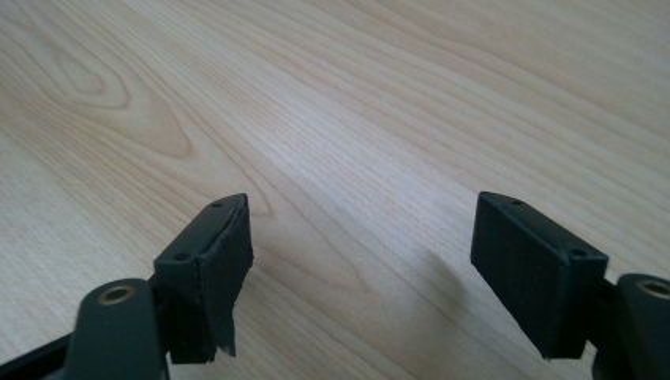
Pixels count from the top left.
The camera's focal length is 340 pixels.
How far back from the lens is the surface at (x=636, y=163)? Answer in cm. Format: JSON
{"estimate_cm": 14.1}
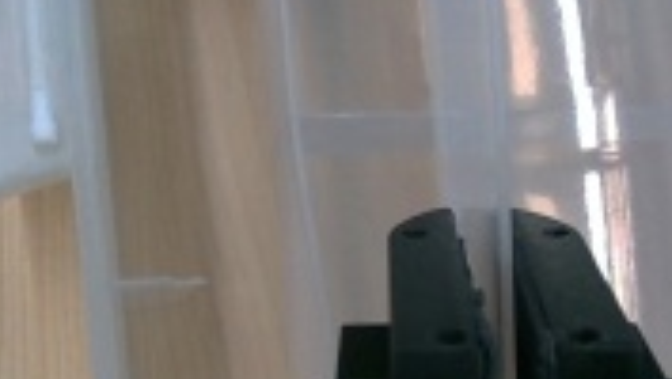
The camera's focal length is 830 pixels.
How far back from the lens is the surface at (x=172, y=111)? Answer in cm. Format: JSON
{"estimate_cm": 27.0}
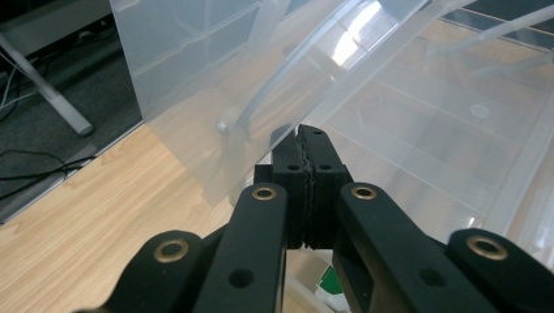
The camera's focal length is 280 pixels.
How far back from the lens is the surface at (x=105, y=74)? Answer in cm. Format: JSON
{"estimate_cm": 160.3}
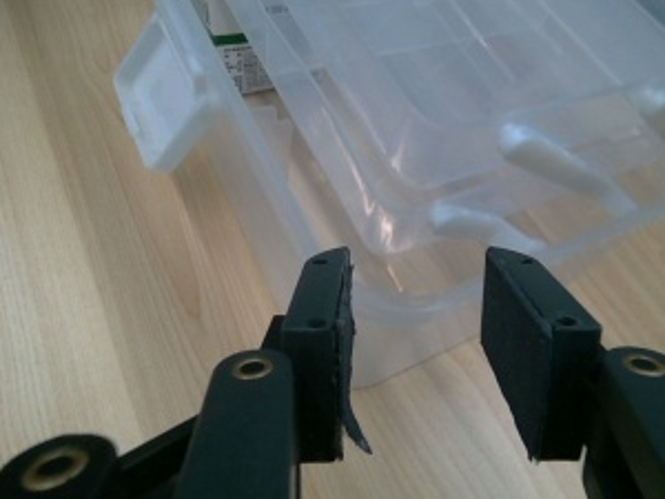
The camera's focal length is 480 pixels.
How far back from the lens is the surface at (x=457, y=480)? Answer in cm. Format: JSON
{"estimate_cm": 21.9}
